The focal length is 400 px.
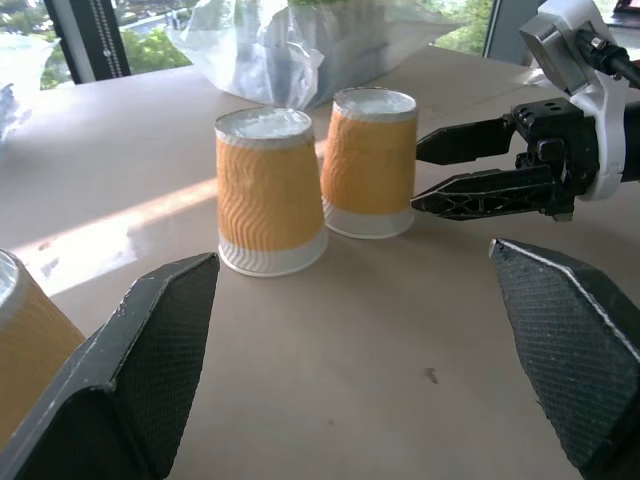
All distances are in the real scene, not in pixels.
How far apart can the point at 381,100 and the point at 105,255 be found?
21.0cm

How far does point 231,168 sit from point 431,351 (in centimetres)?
14.5

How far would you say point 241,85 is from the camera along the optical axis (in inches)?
19.86

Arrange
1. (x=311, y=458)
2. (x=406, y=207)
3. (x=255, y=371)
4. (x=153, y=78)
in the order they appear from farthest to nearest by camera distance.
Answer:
(x=153, y=78) > (x=406, y=207) > (x=255, y=371) > (x=311, y=458)

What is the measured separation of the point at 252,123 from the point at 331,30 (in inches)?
11.84

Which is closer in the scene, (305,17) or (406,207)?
(406,207)

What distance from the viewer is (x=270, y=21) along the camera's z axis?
43.5cm

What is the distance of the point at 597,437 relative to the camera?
0.062 m

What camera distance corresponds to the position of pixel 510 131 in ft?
0.923

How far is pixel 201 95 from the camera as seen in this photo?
1.731 feet

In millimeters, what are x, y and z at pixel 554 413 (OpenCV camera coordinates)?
(44, 32, 74)

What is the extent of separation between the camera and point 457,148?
0.297 metres

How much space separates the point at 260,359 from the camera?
0.636ft

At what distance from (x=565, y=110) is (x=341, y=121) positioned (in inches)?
5.06

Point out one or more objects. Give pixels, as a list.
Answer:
- paired cups (320,181)

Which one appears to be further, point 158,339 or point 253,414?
point 253,414

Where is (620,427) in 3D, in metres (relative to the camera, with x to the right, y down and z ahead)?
(0.046, 0.029, 0.060)

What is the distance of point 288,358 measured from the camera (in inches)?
7.65
